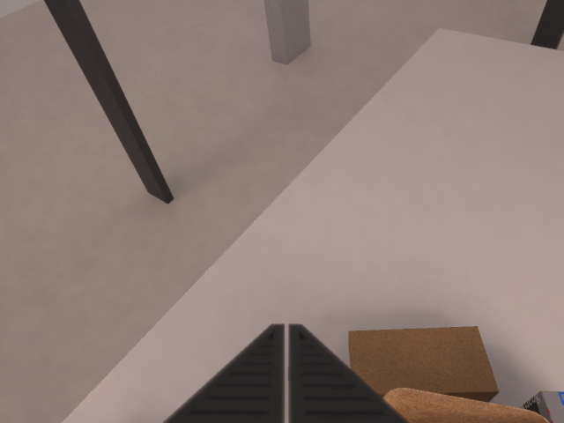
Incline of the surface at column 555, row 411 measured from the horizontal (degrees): 0 degrees
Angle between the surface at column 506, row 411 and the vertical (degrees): 1 degree
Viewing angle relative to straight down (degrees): 41 degrees
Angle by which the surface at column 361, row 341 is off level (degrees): 0 degrees
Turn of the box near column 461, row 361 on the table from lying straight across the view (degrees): 1 degree
